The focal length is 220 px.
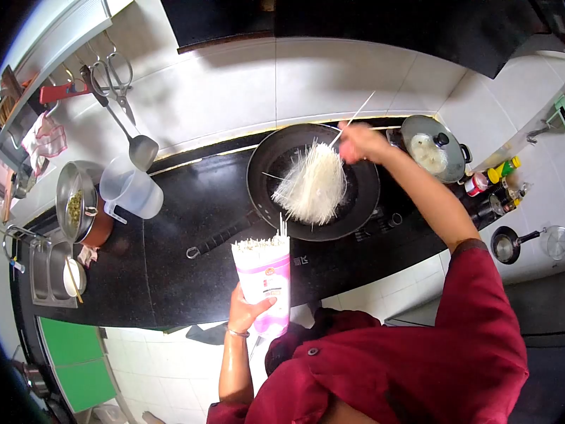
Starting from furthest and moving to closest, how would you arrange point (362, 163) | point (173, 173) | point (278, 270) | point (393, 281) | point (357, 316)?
point (393, 281), point (173, 173), point (362, 163), point (357, 316), point (278, 270)

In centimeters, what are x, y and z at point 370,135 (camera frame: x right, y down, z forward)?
(16.1, -14.1, 36.0)

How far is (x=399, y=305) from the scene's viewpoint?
3.983ft

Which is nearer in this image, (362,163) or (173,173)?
(362,163)

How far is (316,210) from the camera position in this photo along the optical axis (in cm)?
58.4

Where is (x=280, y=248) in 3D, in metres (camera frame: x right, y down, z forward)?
(-0.003, 0.060, 0.353)

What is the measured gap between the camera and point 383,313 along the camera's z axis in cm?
122.5

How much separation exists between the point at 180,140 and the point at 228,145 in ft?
0.575

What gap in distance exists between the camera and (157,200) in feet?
2.206

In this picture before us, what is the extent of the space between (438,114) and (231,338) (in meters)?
1.140

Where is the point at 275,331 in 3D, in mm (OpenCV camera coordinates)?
(-21, 260, 424)

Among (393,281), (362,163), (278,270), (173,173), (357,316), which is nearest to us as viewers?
(278,270)

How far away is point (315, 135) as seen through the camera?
0.628 m

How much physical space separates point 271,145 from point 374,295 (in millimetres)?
1195

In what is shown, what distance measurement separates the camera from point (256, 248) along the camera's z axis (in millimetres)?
338

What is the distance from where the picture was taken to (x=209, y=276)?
620 millimetres

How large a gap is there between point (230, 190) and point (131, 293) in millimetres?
523

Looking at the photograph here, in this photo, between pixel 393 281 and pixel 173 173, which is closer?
pixel 173 173

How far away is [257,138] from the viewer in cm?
74.3

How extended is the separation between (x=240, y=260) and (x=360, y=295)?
4.060ft

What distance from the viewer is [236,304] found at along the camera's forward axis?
377 millimetres

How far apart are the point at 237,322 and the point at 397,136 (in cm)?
63.2

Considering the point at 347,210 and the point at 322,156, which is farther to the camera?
the point at 322,156
